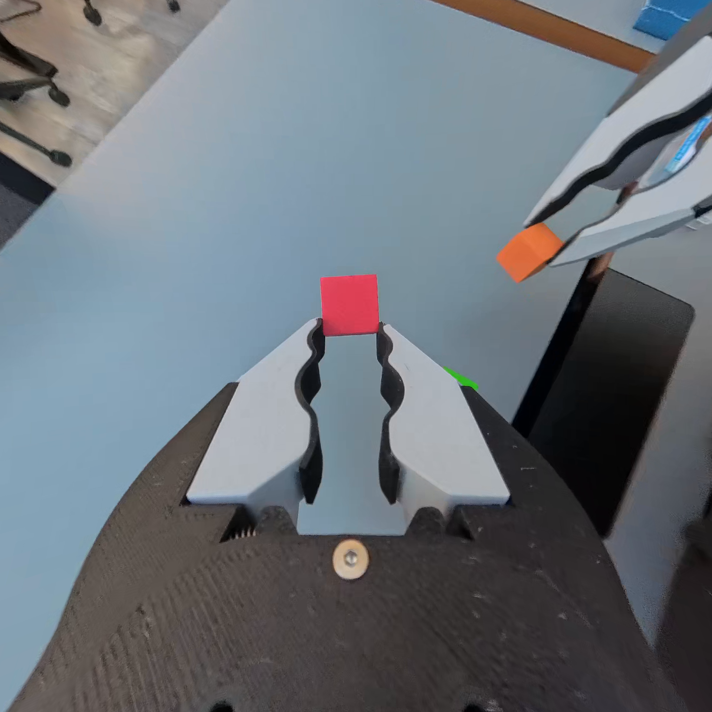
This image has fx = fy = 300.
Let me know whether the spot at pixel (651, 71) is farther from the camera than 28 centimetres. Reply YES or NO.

NO

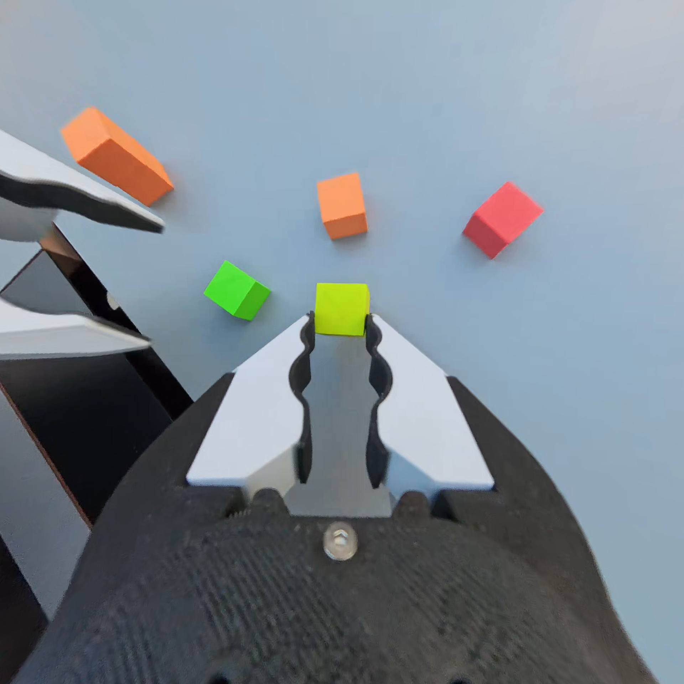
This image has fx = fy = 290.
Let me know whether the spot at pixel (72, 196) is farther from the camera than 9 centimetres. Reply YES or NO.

YES

